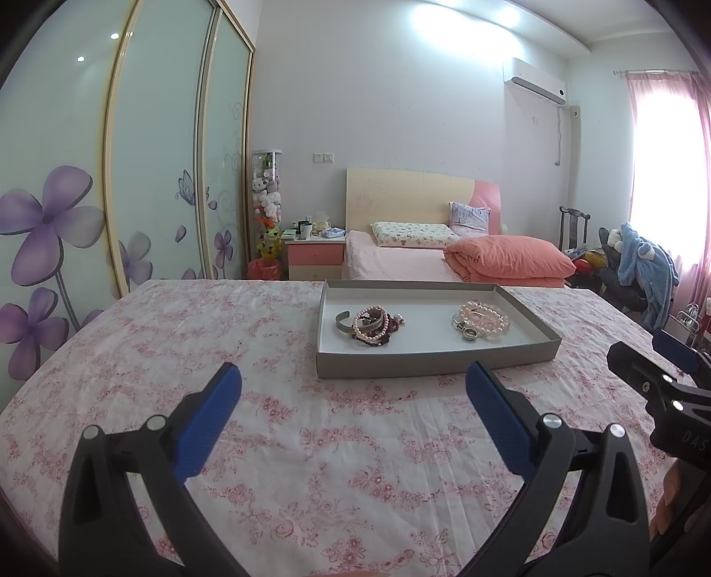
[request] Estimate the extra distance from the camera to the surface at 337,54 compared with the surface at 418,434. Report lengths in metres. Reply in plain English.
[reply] Compared with the surface at 418,434, the surface at 337,54 is farther from the lens by 1.53 m.
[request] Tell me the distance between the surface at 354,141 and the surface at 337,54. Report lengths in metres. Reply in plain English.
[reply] The distance separating the surface at 354,141 and the surface at 337,54 is roughly 0.90 m.
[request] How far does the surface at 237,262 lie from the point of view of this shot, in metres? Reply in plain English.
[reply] The surface at 237,262 appears at a camera distance of 2.09 m.
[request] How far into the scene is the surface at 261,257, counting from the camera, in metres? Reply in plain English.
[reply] From the viewpoint of this photo, the surface at 261,257 is 2.21 m away.
